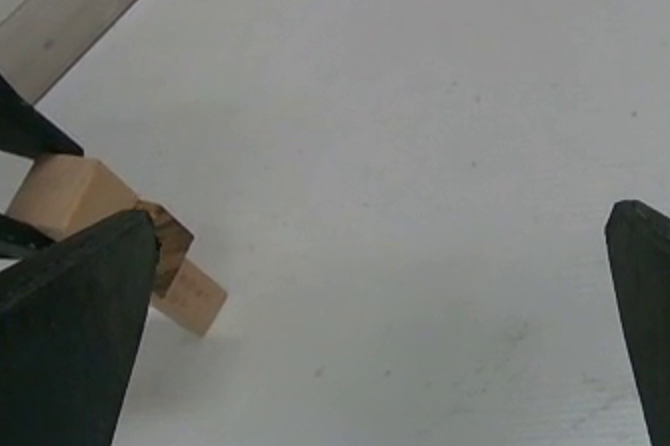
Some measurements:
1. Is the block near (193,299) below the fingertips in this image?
yes
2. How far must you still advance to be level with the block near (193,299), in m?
0.092
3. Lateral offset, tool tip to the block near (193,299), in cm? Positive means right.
-9.5
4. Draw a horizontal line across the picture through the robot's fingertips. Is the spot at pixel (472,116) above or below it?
above
